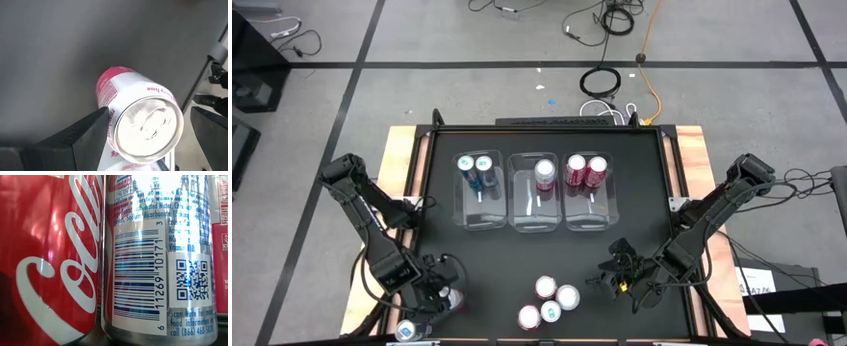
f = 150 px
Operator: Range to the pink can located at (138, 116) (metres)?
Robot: 0.112 metres.
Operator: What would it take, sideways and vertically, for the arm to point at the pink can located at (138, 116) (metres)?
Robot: Left: 0.007 metres and down: 0.003 metres.
